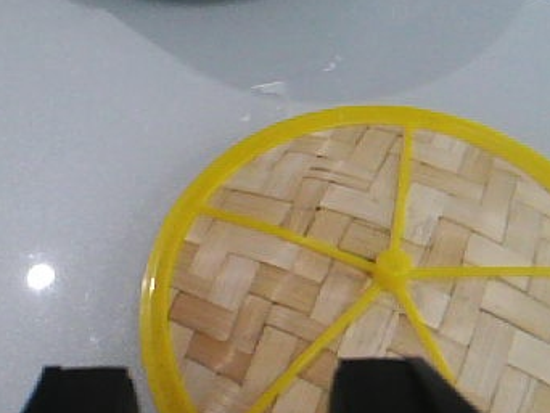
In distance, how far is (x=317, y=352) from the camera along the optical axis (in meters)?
0.326

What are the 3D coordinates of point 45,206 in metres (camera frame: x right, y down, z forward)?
(-0.120, 0.000, 0.406)

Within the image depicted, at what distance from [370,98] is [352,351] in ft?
0.549

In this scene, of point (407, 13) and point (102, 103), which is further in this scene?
point (407, 13)

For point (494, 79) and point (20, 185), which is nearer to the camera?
point (20, 185)

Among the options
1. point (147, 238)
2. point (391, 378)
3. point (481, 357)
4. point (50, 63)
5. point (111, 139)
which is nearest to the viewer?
point (391, 378)

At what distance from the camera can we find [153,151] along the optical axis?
16.68 inches

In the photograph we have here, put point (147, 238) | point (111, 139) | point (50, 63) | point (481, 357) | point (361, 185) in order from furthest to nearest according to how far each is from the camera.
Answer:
point (50, 63) > point (111, 139) > point (147, 238) > point (361, 185) > point (481, 357)

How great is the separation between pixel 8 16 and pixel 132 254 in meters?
0.190

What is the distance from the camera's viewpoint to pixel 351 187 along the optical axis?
370 millimetres

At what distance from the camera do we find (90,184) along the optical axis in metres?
0.413

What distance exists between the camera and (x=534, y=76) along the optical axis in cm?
44.7

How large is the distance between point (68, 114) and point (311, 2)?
6.32 inches

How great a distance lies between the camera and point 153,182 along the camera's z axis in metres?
0.414

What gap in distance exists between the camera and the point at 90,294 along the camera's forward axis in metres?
0.379

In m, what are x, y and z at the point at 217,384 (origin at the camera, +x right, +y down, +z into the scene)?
(-0.024, 0.074, 0.329)

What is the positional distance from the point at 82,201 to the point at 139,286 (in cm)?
6.0

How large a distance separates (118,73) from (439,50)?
0.184 metres

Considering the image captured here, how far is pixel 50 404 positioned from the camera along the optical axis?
94 millimetres

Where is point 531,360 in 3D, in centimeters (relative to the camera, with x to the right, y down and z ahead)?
(10.3, 6.2, 32.8)

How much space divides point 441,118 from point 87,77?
200mm

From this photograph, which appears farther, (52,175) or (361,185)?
(52,175)

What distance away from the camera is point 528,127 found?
0.429 meters
